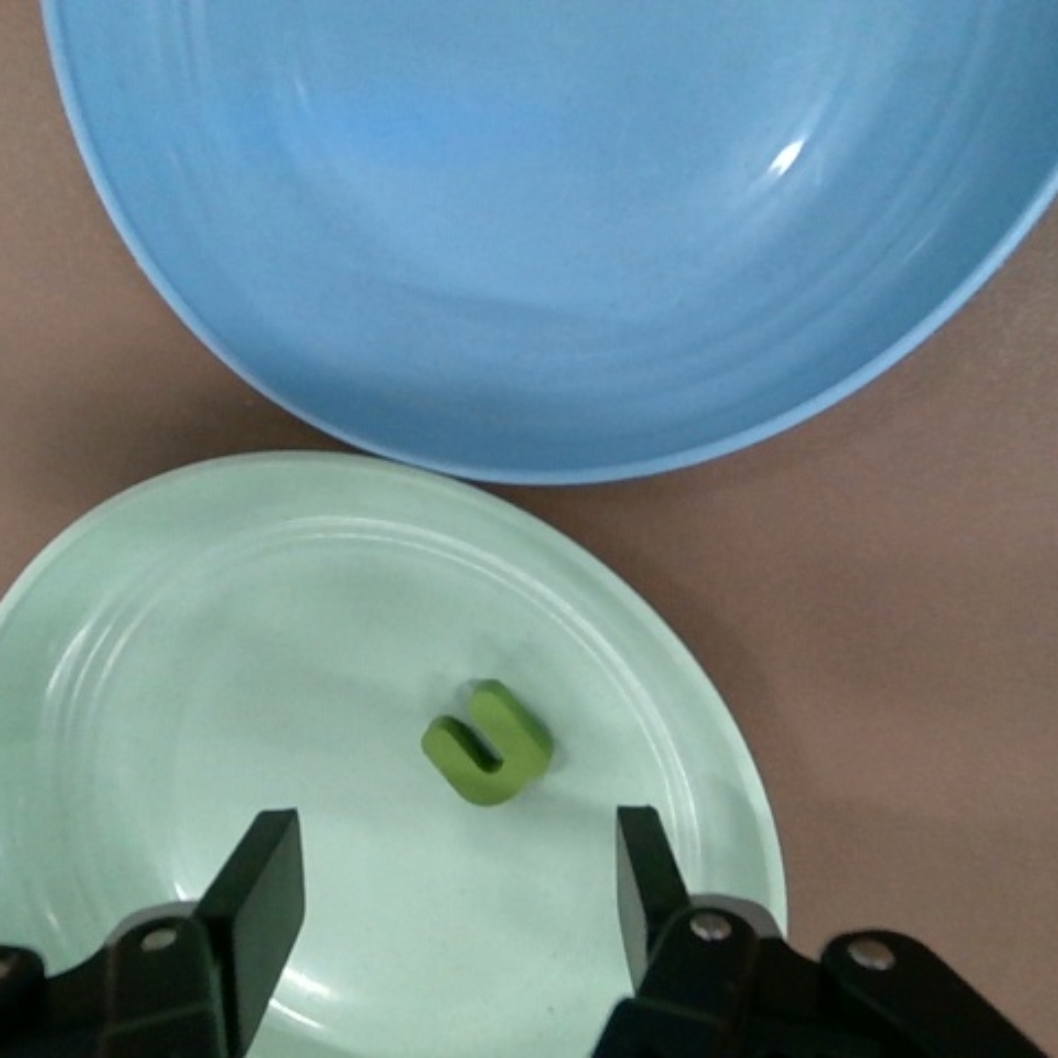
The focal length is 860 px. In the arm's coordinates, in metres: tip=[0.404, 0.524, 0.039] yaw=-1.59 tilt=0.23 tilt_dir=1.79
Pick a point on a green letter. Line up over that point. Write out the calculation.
Green letter: at (512, 754)
Where the gripper would land: (498, 766)
Offset right in the image ≈ 0.004 m
Offset up in the image ≈ 0.003 m
Image right, in the arm's axes = (cos(yaw), sin(yaw)) = (cos(-1.59), sin(-1.59)) = (-0.019, -1.000)
Image up, in the arm's axes = (-sin(yaw), cos(yaw)) = (1.000, -0.019)
Move = offset right * image right + offset up * image up = 0.004 * (-0.019, -1.000) + 0.003 * (1.000, -0.019) = (0.003, -0.004) m
Target = tip + move = (0.404, 0.524) + (0.003, -0.004) = (0.407, 0.520) m
Length of the move = sqrt(0.003^2 + (-0.004)^2) = 0.005 m
Already lined up (within 0.02 m)? 0.005 < 0.02, so yes
